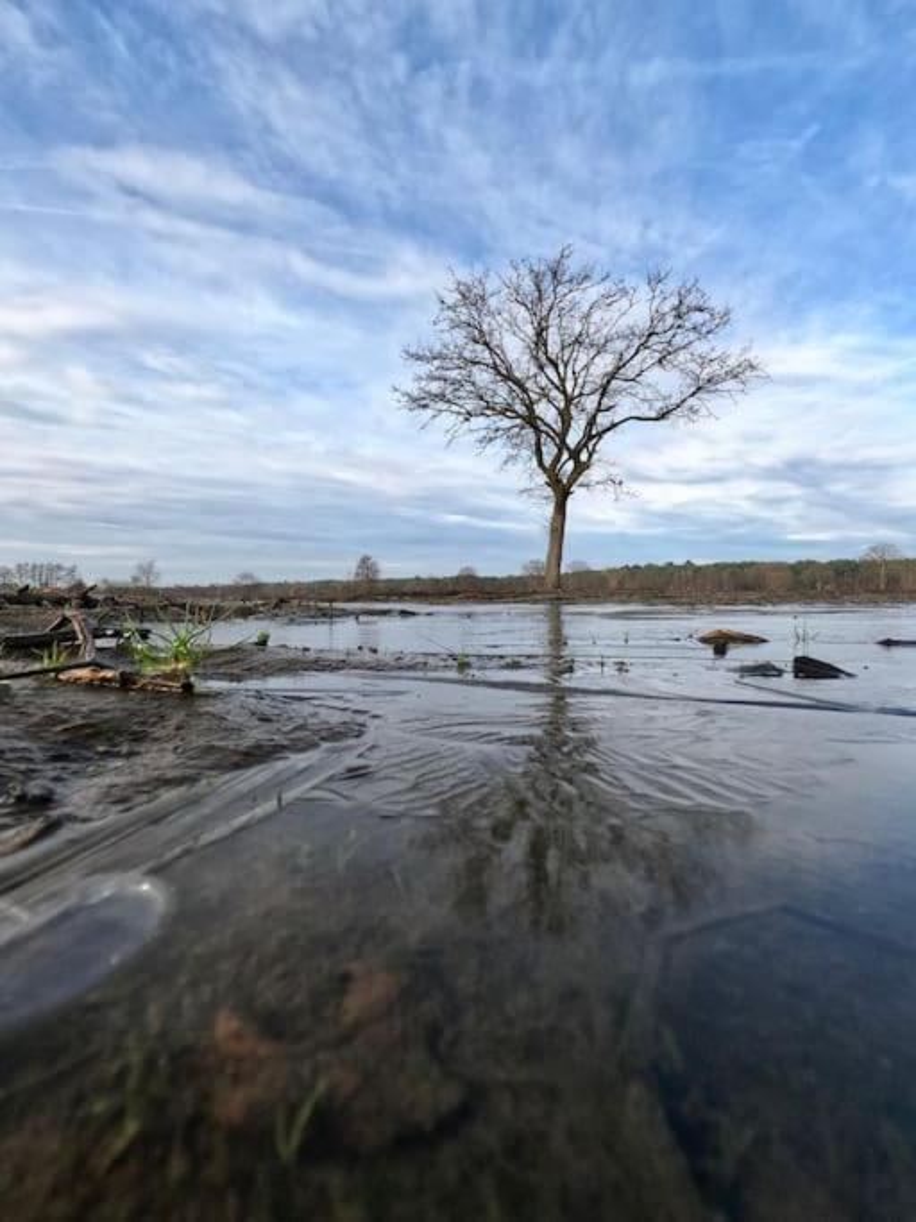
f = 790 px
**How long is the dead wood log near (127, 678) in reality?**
25 centimeters

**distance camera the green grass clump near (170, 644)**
169 centimeters

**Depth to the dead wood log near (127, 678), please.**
148 centimeters

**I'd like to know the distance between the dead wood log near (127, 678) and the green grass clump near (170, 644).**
22 centimeters

